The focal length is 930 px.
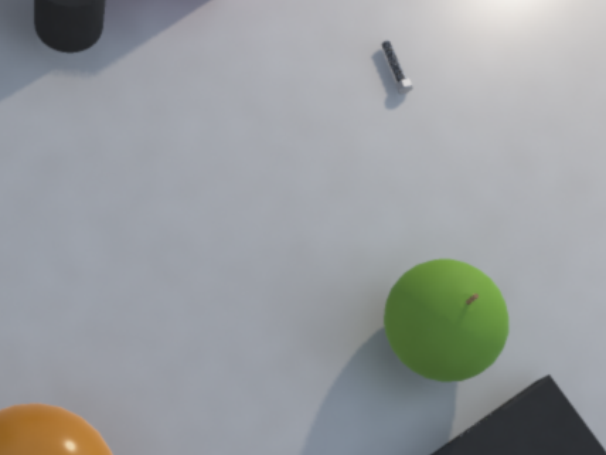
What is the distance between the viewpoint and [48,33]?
530 mm

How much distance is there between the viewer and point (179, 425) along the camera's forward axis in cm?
47.8

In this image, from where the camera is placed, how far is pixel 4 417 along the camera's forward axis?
0.40 m

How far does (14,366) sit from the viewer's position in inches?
18.44

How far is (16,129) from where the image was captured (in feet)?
1.70
